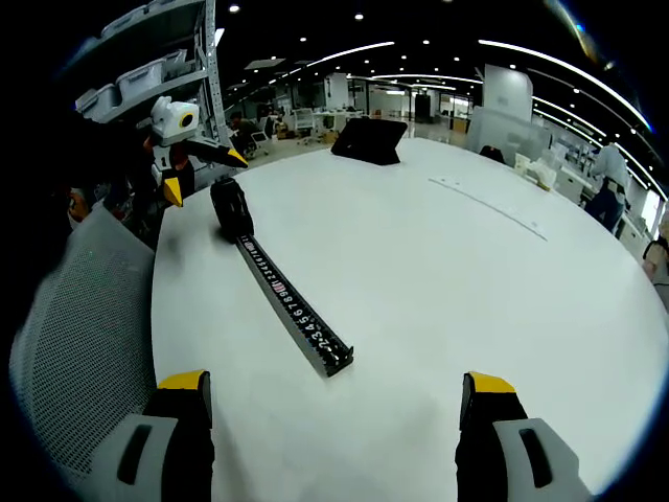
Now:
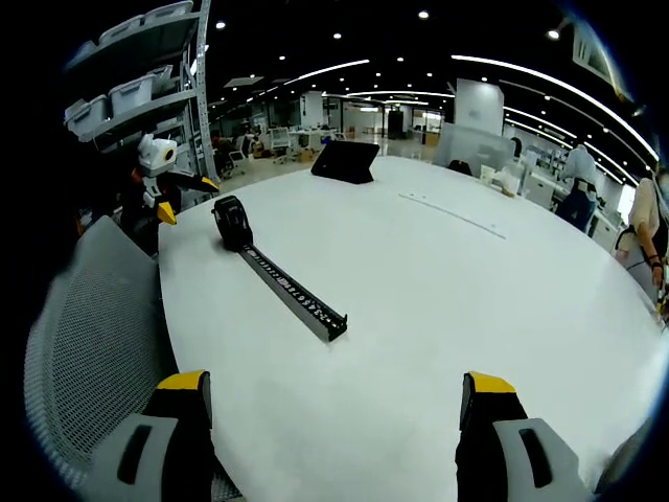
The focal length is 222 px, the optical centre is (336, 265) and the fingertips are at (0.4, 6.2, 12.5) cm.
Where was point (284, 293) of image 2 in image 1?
[274, 296]
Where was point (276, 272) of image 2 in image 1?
[270, 270]
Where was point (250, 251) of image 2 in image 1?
[248, 243]
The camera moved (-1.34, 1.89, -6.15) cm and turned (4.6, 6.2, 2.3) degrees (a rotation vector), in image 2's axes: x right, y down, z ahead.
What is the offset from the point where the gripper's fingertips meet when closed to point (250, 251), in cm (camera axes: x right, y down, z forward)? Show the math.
Match in image 1: (248, 243)
Lens distortion: small
Corrected for the turn = (248, 243) rotated by (-4.6, -6.2, -2.3) degrees = (219, 264)
Shift in x = 219 − 250 = -31 px
Pixels from centre = 219 − 336 = -117 px
Depth = (focal length × move right − pixels from centre × move ahead) ÷ shift = (222 × (-1.34) − (-117) × (-6.15)) ÷ (-31) = (-297.48 − 719.55) ÷ (-31) = -1017.03 ÷ (-31) = 32.8 cm
Right of the camera ≈ -13.4 cm
Down from the camera ≈ -2.2 cm
Offset = (right, down, depth) − fingertips = (-13.4, -2.2, 32.8) − (0.4, 6.2, 12.5) = (-13.8, -8.4, 20.3) cm
Is that point where the fingertips would close? no
